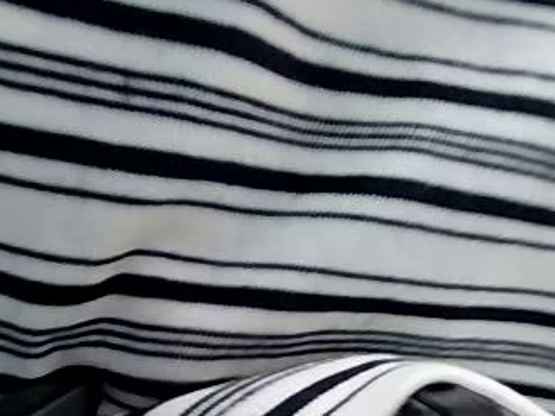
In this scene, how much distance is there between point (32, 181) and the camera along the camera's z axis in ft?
0.261

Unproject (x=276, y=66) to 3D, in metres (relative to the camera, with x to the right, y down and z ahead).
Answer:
(0.000, -0.022, 0.089)

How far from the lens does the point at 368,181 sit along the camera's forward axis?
98 mm

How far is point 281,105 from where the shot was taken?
91 mm

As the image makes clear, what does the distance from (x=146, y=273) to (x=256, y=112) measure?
33 millimetres

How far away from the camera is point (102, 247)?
8.5 cm

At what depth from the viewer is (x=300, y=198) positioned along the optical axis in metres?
0.096

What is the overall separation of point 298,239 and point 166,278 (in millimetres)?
25

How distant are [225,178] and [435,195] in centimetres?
4.0

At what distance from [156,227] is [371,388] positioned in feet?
0.145

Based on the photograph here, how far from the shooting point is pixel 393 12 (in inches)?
3.77

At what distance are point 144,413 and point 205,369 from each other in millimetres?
14

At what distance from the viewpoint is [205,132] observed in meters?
0.087

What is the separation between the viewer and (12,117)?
7.7cm

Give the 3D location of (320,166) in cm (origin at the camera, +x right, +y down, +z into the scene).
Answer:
(0.8, -0.7, 9.6)

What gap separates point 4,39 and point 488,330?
102 mm

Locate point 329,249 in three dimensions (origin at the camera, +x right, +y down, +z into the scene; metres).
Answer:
(0.010, 0.008, 0.097)

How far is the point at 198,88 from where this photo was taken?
0.085m
